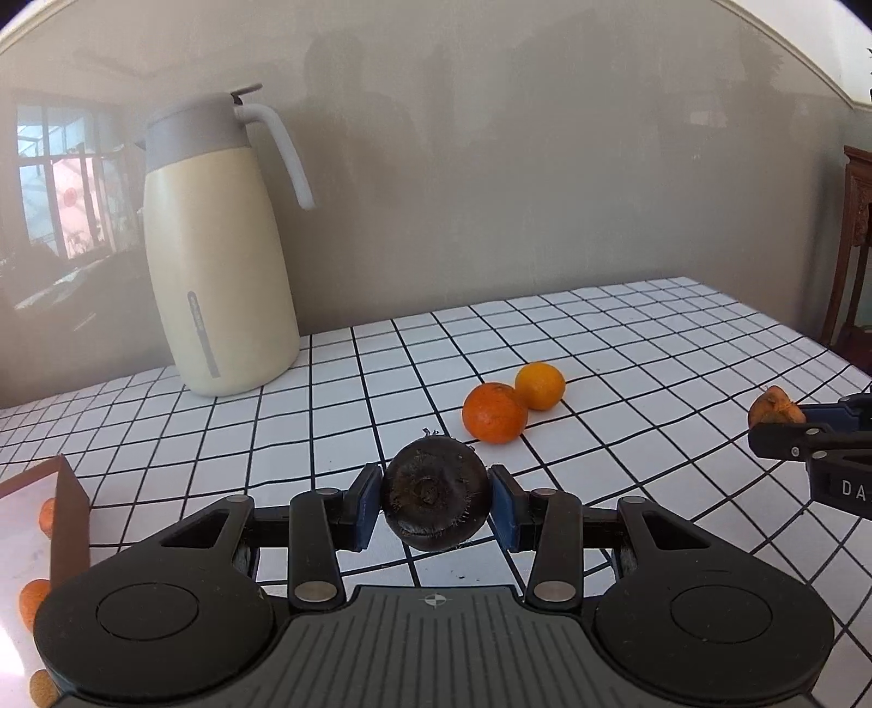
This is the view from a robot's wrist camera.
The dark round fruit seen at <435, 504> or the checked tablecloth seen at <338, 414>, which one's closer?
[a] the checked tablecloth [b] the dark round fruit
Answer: b
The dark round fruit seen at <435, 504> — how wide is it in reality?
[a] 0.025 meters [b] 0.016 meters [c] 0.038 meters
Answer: c
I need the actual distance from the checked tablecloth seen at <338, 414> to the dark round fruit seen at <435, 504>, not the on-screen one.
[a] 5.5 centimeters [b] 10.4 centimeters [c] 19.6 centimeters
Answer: c
